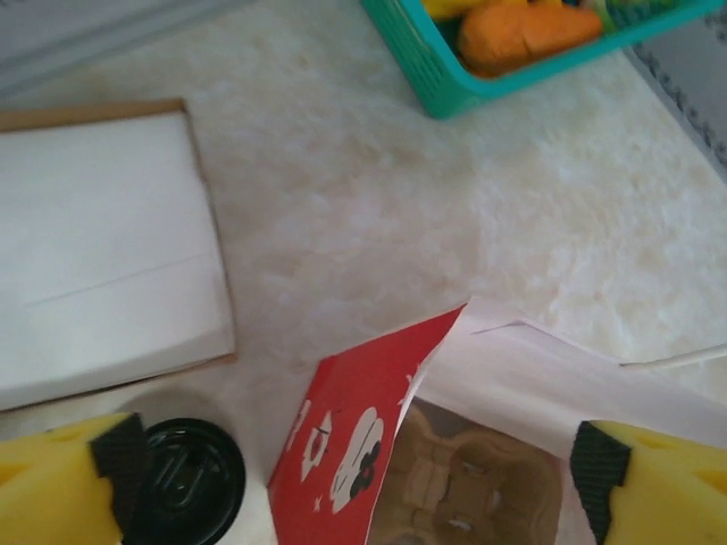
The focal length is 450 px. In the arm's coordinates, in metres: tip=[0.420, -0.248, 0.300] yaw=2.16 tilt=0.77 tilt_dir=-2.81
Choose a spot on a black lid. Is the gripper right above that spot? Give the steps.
Black lid: at (193, 488)
Spot straight below the gripper: (272, 413)
Offset right in the image ≈ -0.053 m
Offset up in the image ≈ -0.052 m
Image right, in the arm's axes = (cos(yaw), sin(yaw)) = (cos(2.16), sin(2.16)) = (-0.556, 0.831)
Image up, in the arm's axes = (-sin(yaw), cos(yaw)) = (-0.831, -0.556)
Move = offset right * image right + offset up * image up = -0.053 * (-0.556, 0.831) + (-0.052) * (-0.831, -0.556) = (0.073, -0.015) m
New position = tip + move = (0.420, -0.248) + (0.073, -0.015) = (0.493, -0.263) m
Length of the move = sqrt(0.073^2 + (-0.015)^2) = 0.075 m
Lined up (within 0.02 m)? 0.075 >= 0.02, so no
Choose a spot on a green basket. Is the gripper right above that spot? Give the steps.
Green basket: at (456, 91)
Spot straight below the gripper: (272, 413)
Offset right in the image ≈ 0.134 m
Offset up in the image ≈ 0.267 m
Image right, in the arm's axes = (cos(yaw), sin(yaw)) = (cos(2.16), sin(2.16)) = (-0.556, 0.831)
Image up, in the arm's axes = (-sin(yaw), cos(yaw)) = (-0.831, -0.556)
Move = offset right * image right + offset up * image up = 0.134 * (-0.556, 0.831) + 0.267 * (-0.831, -0.556) = (-0.296, -0.037) m
New position = tip + move = (0.420, -0.248) + (-0.296, -0.037) = (0.124, -0.285) m
Length of the move = sqrt((-0.296)^2 + (-0.037)^2) = 0.298 m
Lined up (within 0.02 m)? 0.298 >= 0.02, so no
